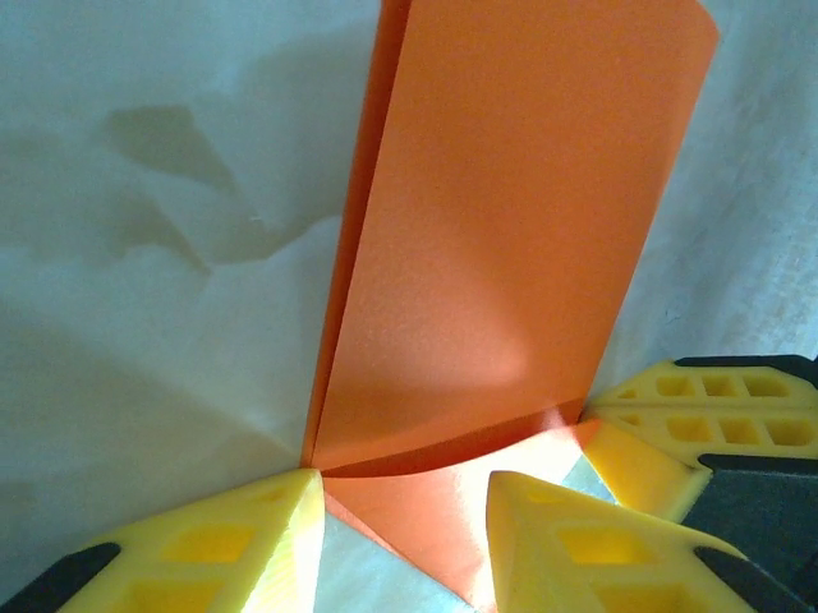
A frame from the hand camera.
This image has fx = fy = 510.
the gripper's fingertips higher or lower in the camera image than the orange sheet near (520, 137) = Lower
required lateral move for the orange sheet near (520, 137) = Right
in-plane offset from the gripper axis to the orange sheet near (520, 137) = Right: 0.021 m; up: 0.060 m
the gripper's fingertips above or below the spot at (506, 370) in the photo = Below
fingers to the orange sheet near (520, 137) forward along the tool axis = 0.028 m
